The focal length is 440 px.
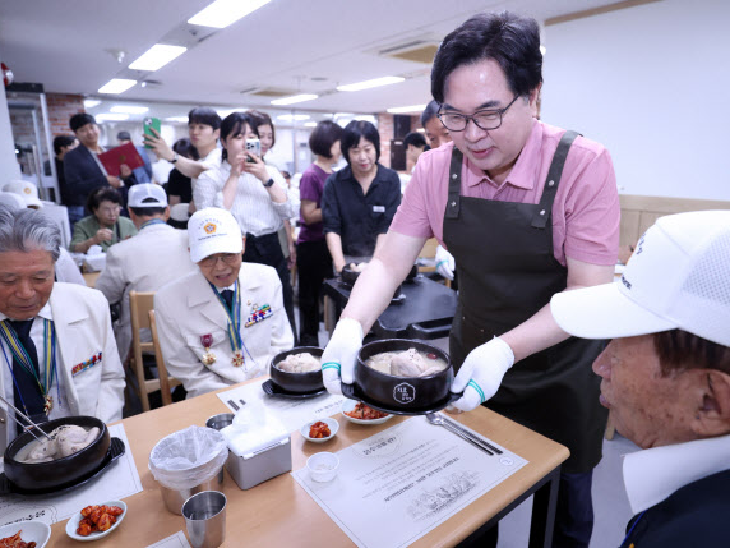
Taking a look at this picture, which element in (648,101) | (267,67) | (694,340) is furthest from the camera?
(267,67)

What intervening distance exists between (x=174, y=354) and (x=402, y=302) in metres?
1.21

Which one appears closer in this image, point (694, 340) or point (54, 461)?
point (694, 340)

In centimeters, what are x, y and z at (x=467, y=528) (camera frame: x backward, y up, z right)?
(-98, -56, 23)

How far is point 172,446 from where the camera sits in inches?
40.8

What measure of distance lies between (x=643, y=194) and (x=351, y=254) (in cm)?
335

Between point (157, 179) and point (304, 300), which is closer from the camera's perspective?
point (304, 300)

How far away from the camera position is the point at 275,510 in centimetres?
102

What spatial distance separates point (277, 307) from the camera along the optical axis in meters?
2.22

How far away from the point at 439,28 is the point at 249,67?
325 cm

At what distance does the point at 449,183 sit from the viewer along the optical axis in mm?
1535

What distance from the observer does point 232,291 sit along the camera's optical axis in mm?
2045

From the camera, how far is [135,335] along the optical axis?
207 centimetres

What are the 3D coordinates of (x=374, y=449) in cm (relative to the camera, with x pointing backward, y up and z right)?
(-125, -50, 3)

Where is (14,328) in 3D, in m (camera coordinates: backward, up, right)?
(-1.47, -0.19, -1.24)

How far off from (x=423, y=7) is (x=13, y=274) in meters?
4.30

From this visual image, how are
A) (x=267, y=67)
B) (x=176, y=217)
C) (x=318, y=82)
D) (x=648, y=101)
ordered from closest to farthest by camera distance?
(x=176, y=217) → (x=648, y=101) → (x=267, y=67) → (x=318, y=82)

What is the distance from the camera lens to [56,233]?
59.9 inches

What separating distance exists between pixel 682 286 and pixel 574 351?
901 mm

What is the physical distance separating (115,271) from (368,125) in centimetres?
198

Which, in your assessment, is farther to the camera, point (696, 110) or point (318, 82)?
point (318, 82)

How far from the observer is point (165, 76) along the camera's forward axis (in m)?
7.23

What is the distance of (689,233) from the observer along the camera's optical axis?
69 cm
